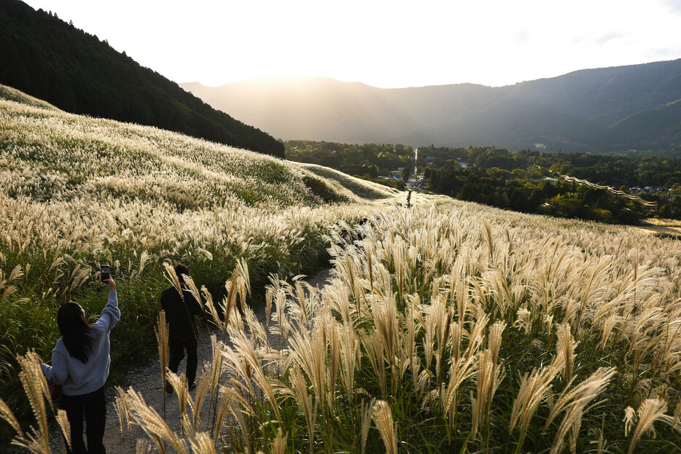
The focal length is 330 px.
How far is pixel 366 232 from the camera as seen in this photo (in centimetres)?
737

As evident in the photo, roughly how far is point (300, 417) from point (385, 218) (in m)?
6.20

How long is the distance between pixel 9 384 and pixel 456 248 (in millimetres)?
6385

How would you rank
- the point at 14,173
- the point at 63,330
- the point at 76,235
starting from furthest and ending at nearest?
the point at 14,173 → the point at 76,235 → the point at 63,330

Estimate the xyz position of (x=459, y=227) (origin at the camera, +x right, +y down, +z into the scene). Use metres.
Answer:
(2.66, 0.02, 7.42)

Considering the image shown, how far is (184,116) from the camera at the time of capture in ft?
211

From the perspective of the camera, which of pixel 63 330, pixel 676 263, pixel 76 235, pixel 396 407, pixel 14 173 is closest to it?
pixel 396 407

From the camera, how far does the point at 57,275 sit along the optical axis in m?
5.84

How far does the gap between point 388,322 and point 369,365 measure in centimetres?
136

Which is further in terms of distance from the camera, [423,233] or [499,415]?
[423,233]

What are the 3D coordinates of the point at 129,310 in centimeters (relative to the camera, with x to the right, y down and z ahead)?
(-360, 142, 568)

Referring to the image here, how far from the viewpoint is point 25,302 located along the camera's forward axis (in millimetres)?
4824

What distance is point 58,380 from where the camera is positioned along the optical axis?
3.26 meters

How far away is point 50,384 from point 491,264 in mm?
5223

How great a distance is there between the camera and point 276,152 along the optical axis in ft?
226

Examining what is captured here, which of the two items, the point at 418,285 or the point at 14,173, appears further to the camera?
the point at 14,173

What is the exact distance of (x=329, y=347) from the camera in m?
3.80

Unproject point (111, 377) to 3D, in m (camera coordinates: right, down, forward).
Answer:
(-3.29, 2.17, 4.79)

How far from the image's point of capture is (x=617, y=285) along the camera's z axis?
371cm

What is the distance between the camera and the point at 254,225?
9852 mm

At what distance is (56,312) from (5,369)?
1.07 m

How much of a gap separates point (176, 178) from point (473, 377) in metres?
16.4

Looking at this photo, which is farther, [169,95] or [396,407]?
[169,95]
